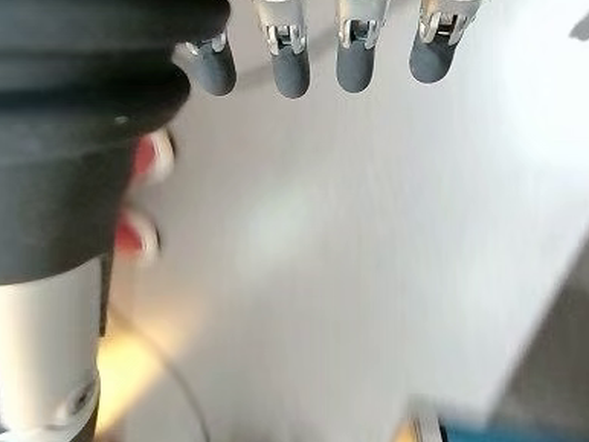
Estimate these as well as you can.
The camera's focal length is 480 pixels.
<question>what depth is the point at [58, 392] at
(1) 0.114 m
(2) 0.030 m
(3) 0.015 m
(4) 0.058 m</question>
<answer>(1)</answer>
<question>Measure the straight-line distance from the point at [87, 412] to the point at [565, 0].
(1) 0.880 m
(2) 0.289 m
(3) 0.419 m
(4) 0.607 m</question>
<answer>(4)</answer>
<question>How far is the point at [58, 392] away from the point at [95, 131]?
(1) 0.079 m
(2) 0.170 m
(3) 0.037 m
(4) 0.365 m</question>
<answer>(1)</answer>
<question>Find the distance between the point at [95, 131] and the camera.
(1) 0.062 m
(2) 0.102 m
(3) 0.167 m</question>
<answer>(1)</answer>
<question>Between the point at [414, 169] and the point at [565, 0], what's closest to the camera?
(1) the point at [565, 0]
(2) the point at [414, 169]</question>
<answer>(1)</answer>
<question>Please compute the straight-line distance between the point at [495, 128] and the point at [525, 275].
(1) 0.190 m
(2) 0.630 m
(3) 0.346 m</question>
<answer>(1)</answer>
